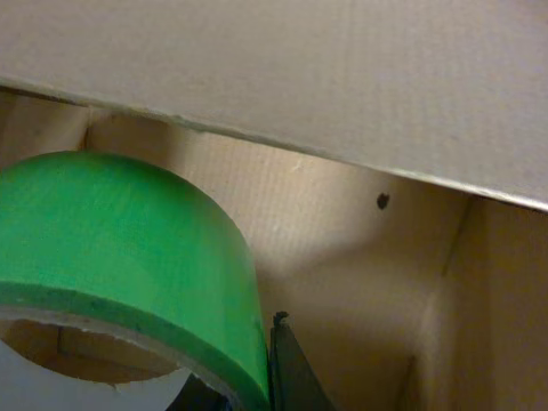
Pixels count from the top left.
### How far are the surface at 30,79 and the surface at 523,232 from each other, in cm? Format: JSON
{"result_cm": 16.4}

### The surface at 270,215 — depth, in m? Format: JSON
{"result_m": 0.181}

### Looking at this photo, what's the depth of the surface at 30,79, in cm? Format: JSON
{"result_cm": 7.2}

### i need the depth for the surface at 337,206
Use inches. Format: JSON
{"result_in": 7.1}

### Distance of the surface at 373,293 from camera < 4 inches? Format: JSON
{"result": false}

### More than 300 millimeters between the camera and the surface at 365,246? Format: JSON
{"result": false}

